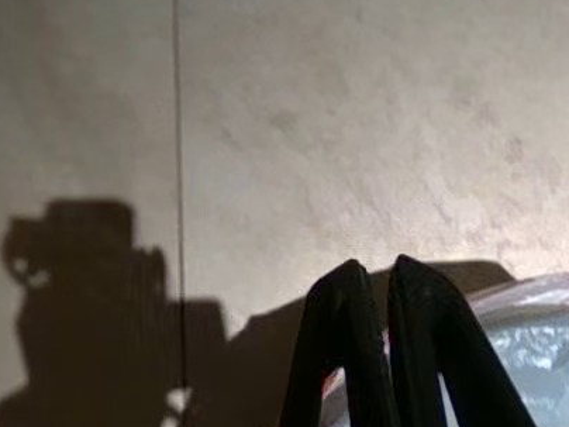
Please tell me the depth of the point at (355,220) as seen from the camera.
63.6 centimeters

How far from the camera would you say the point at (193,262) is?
63.0 centimeters

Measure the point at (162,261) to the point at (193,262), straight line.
2.1 centimeters

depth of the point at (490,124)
64.7 centimeters

